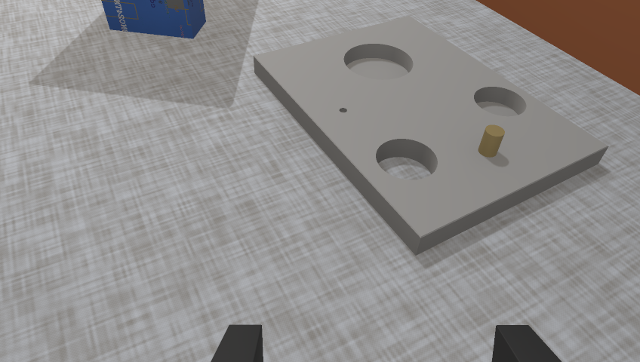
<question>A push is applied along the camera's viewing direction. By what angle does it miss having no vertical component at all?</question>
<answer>Approximately 45 degrees.</answer>
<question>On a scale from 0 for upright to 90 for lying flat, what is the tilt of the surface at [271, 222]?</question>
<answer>Approximately 90 degrees.</answer>
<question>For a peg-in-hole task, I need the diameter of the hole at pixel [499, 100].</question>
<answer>Approximately 3.4 cm.</answer>
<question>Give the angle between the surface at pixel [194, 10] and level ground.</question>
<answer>Approximately 90 degrees.</answer>
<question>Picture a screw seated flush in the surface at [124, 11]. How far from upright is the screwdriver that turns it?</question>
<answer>Approximately 90 degrees.</answer>
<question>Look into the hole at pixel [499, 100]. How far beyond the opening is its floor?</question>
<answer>Approximately 1.3 cm.</answer>
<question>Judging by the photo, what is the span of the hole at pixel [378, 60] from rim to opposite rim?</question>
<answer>Approximately 5.1 cm.</answer>
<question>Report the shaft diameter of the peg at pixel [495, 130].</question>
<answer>Approximately 1.1 cm.</answer>
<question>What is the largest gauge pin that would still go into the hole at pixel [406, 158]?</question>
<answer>Approximately 3.6 cm.</answer>
